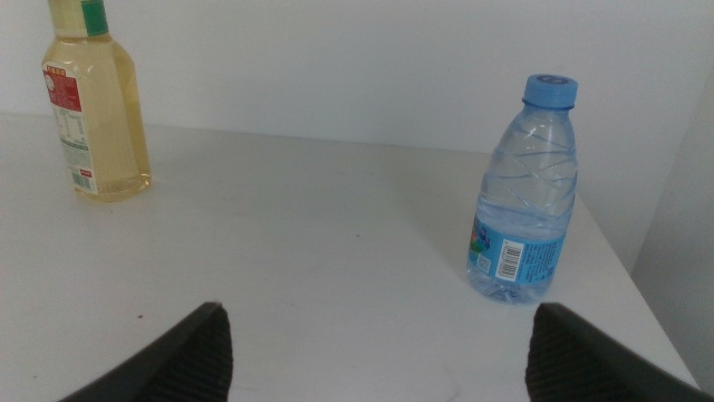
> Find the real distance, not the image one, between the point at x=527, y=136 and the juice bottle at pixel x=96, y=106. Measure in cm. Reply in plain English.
Looks like 34.9 centimetres.
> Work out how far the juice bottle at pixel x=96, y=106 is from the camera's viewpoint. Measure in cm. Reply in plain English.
Approximately 43.1 centimetres.
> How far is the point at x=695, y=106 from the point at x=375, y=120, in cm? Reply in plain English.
Somewhere around 38.7 centimetres.
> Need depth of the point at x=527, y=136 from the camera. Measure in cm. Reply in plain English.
Its depth is about 33.7 centimetres.
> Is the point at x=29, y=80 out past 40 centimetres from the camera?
yes
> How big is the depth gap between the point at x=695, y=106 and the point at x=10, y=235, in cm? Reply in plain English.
Roughly 19.1 centimetres.
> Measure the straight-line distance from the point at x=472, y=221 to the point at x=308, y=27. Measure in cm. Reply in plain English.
Roughly 29.5 centimetres.
